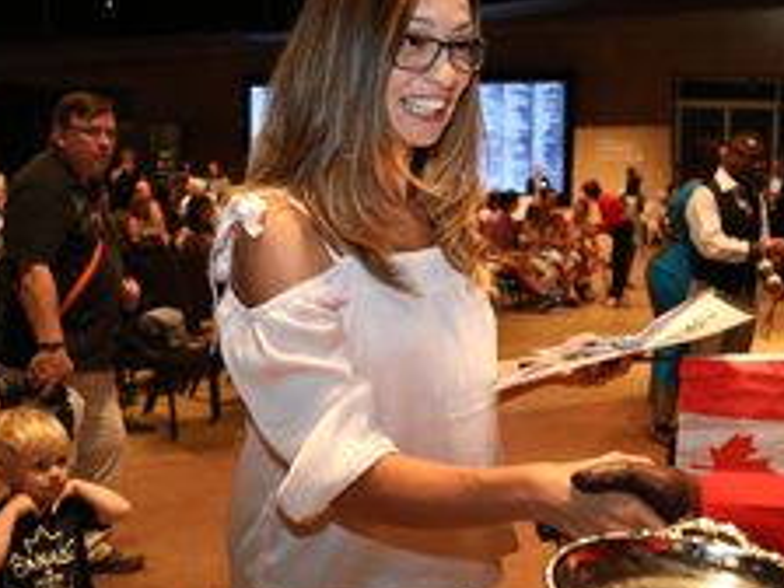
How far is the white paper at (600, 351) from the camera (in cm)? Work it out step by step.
Edge pixels: (496, 393), (737, 305)
Actual size ≈ 37.0 cm
Size in pixels = √((737 − 496)² + (393 − 305)²) = 257 px
Focal length ≈ 1060 px
Distance = focal length × actual size ÷ size in pixels = 1060 × 37.0 ÷ 257 = 152.6 cm
